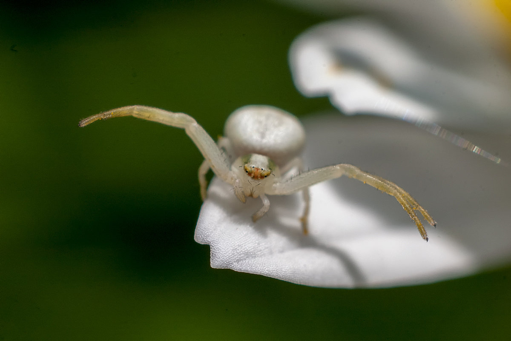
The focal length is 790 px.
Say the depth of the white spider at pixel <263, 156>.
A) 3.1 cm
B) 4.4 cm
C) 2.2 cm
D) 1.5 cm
B) 4.4 cm
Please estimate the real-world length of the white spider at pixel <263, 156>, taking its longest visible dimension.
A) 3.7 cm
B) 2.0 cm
B) 2.0 cm
